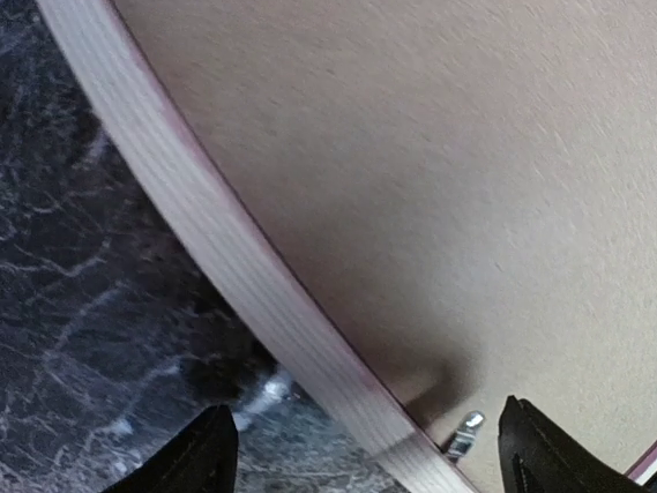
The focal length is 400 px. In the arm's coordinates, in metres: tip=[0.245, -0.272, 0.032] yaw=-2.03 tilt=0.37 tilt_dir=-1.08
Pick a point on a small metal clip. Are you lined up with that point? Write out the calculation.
Small metal clip: at (460, 443)
Going straight down, the gripper lands at: (364, 416)
Offset right in the image ≈ 0.031 m
Offset up in the image ≈ -0.020 m
Image right, in the arm's axes = (cos(yaw), sin(yaw)) = (cos(-2.03), sin(-2.03)) = (-0.443, -0.896)
Image up, in the arm's axes = (-sin(yaw), cos(yaw)) = (0.896, -0.443)
Move = offset right × image right + offset up × image up = 0.031 × (-0.443, -0.896) + (-0.020) × (0.896, -0.443) = (-0.032, -0.019) m
Target = tip + move = (0.245, -0.272) + (-0.032, -0.019) = (0.213, -0.291) m
Distance to move = √((-0.032)² + (-0.019)²) = 0.037 m
Lined up (within 0.02 m)? 0.037 ≥ 0.02, so no
